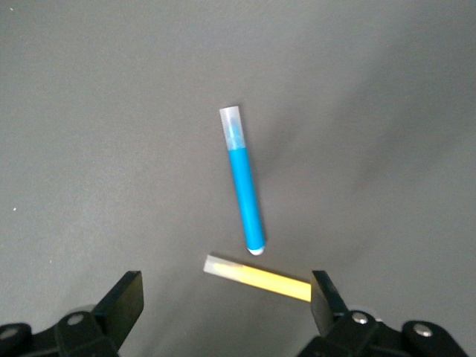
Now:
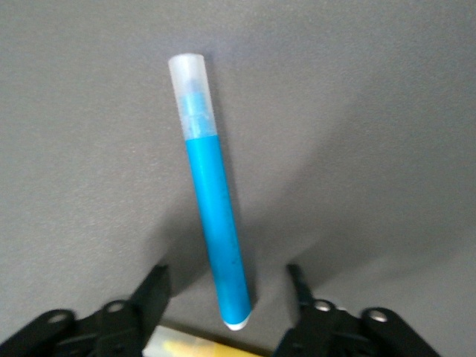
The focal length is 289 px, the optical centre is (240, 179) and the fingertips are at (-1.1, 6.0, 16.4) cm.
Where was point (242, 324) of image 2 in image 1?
[260, 251]
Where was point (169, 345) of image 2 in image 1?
[217, 266]
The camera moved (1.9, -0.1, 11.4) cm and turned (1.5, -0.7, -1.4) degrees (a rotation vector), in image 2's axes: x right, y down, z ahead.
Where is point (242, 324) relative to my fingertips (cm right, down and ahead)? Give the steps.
Match in image 1: (260, 251)
Lens distortion: small
Corrected for the turn = (260, 251) rotated by (-1.5, 0.7, 1.4) degrees = (262, 260)
Shift in y = 260 - 324 = -64 px
Pixels from centre = 260 - 179 = 81 px
Depth = (focal length * move down - pixels from centre * move ahead) / shift = (289 * (-0.1) - 81 * 11.4) / (-64) = (-28.9 - 923.4) / (-64) = -952.3 / (-64) = 14.9 cm
Right of the camera = (x - centre x) * depth / focal length = (242 - 240) * 14.9 / 289 = 0.1 cm
Down from the camera = (y - centre y) * depth / focal length = (324 - 179) * 14.9 / 289 = 7.5 cm
Offset = (right, down, depth) - fingertips = (0.1, 7.5, 14.9) - (-1.1, 6.0, 16.4) = (1.2, 1.5, -1.5) cm
Between the fingers? maybe
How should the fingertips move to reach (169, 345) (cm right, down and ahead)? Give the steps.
Match in image 1: (217, 266)
Lens distortion: small
Corrected for the turn = (217, 266) rotated by (-1.5, 0.7, 1.4) degrees = (218, 274)
Shift in y = 274 - 345 = -71 px
Pixels from centre = 274 - 179 = 95 px
Depth = (focal length * move down - pixels from centre * move ahead) / shift = (289 * (-0.1) - 95 * 11.4) / (-71) = (-28.9 - 1083) / (-71) = -1111.9 / (-71) = 15.7 cm
Right of the camera ~ -3.9 cm
Down from the camera ~ 9.2 cm
Offset = (right, down, depth) - fingertips = (-3.9, 9.2, 15.7) - (-1.1, 6.0, 16.4) = (-2.8, 3.2, -0.7) cm
Between the fingers? no
